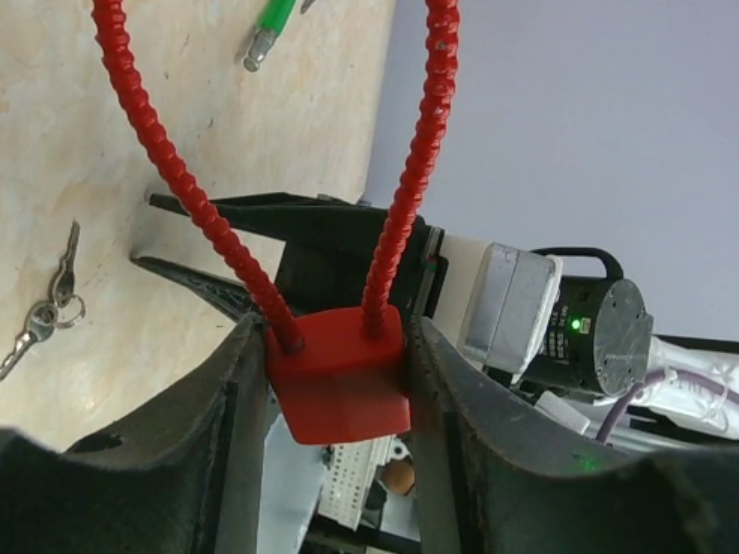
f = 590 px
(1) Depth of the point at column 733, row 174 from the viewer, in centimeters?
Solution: Approximately 82.9 centimeters
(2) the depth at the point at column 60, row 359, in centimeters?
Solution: Approximately 22.7 centimeters
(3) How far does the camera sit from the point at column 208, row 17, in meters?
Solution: Approximately 0.278 meters
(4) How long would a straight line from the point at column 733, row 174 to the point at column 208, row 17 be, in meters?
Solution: Approximately 0.803 meters
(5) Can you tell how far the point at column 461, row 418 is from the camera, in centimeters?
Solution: Approximately 8.6 centimeters
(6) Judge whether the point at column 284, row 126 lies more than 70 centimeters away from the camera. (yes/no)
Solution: No
